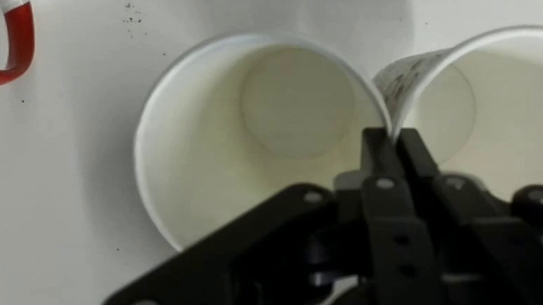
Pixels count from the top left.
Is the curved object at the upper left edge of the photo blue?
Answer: No, it is red.
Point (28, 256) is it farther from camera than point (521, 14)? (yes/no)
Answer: yes
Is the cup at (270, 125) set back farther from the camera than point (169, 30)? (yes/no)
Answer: no
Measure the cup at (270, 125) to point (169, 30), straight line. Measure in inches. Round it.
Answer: It's about 4 inches.
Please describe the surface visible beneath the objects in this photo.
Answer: The objects are on a smooth, whitish surface with a few small dark specks.
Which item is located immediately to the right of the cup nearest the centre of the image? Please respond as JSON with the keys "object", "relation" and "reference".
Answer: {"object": "another cup", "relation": "next to", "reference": "the cup nearest the centre"}
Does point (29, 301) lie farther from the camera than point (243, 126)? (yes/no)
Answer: yes
